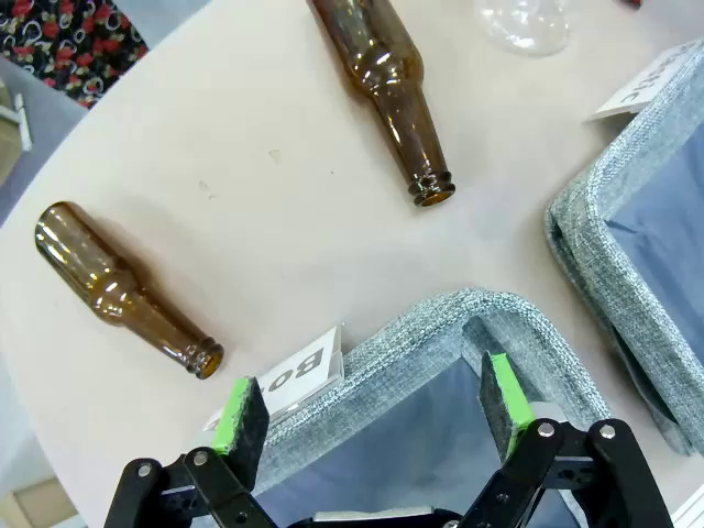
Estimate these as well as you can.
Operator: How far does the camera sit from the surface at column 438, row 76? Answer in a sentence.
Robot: The surface at column 438, row 76 appears at a camera distance of 26.1 centimetres.
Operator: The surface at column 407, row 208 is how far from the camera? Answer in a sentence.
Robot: From where the picture was taken, the surface at column 407, row 208 is about 25.5 centimetres away.
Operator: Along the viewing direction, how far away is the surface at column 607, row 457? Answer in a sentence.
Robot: The distance between the lens and the surface at column 607, row 457 is 7.6 centimetres.
